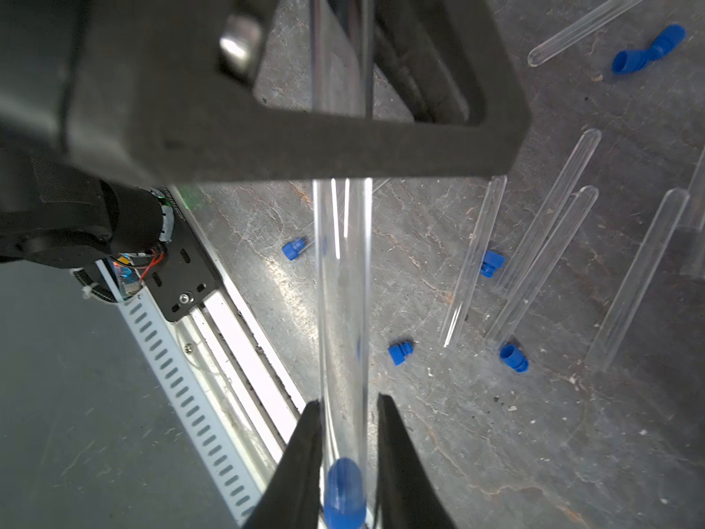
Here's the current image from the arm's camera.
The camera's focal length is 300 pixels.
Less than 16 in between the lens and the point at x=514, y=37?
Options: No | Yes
Yes
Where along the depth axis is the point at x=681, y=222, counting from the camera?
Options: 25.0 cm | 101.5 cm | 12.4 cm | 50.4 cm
25.0 cm
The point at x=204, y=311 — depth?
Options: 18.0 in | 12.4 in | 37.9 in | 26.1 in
12.4 in
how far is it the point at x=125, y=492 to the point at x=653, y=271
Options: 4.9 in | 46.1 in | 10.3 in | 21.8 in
21.8 in
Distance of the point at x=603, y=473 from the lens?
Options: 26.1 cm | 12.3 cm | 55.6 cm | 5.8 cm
26.1 cm
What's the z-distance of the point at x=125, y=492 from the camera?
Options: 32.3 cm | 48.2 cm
32.3 cm
